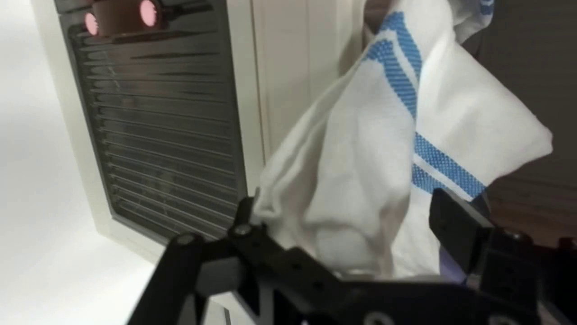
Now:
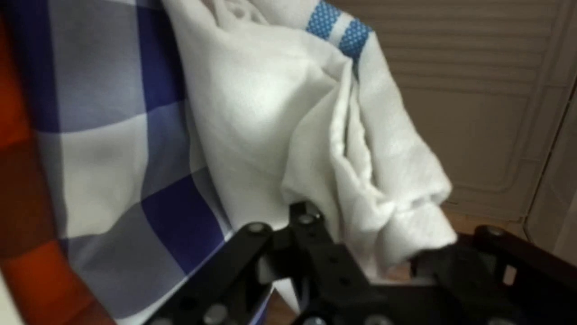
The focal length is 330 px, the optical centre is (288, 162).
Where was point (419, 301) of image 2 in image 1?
on the gripper
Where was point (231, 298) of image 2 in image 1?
on the gripper
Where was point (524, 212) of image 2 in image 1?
out of view
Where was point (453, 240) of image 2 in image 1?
on the gripper
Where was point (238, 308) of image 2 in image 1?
on the gripper
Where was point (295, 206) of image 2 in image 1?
moved
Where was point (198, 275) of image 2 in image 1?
on the gripper
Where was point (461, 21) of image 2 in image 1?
out of view
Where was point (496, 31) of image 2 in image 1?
out of view
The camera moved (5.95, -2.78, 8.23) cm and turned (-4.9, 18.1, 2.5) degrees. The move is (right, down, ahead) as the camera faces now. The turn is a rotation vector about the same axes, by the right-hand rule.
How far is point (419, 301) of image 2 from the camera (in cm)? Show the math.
In image 1: it moves with the camera, so can't triangulate
Depth: about 8.9 cm
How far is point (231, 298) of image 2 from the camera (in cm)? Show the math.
In image 1: it moves with the camera, so can't triangulate
Depth: about 9.0 cm
